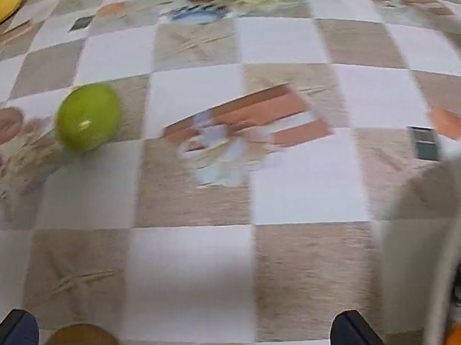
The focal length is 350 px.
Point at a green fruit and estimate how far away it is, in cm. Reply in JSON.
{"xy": [87, 120], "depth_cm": 19.7}
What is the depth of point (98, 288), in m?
0.183
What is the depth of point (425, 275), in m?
0.150
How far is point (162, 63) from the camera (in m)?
0.245
